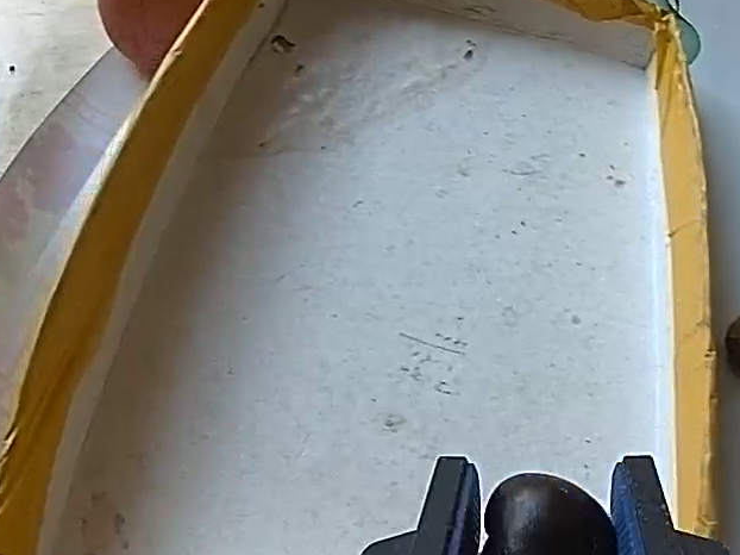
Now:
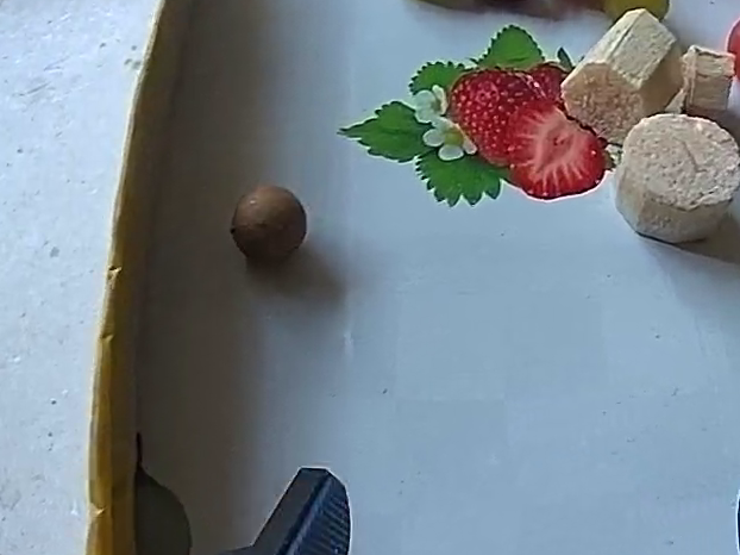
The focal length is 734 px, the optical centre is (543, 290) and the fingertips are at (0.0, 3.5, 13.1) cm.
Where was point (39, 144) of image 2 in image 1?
[541, 223]
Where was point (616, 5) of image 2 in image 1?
out of view
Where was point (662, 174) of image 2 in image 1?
out of view
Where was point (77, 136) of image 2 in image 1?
[578, 227]
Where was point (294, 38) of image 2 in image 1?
[727, 195]
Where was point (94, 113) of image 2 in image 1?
[589, 211]
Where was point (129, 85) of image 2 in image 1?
[615, 198]
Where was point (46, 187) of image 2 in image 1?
[557, 263]
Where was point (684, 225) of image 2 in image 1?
out of view
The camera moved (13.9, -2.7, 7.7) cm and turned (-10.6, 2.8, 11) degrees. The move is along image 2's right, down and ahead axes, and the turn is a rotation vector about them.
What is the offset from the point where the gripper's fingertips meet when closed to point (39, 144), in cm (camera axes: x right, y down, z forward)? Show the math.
Match in image 1: (541, 223)
Lens distortion: too large to triangulate
Depth ≈ 19.3 cm
Right of the camera ≈ -16.2 cm
Down from the camera ≈ -4.7 cm
From the fingertips = (right, down, depth) − fingertips = (-16.2, -4.7, 19.3) − (0.0, 3.5, 13.1) = (-16.2, -8.2, 6.2) cm
Is that point where the fingertips would close? no
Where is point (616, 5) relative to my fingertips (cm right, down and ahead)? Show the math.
Match in image 1: out of view, so can't triangulate
Depth ≈ 25.8 cm
Right of the camera ≈ 2.7 cm
Down from the camera ≈ -10.6 cm
From the fingertips = (right, down, depth) − fingertips = (2.7, -10.6, 25.8) − (0.0, 3.5, 13.1) = (2.7, -14.1, 12.7) cm
Is that point where the fingertips would close? no
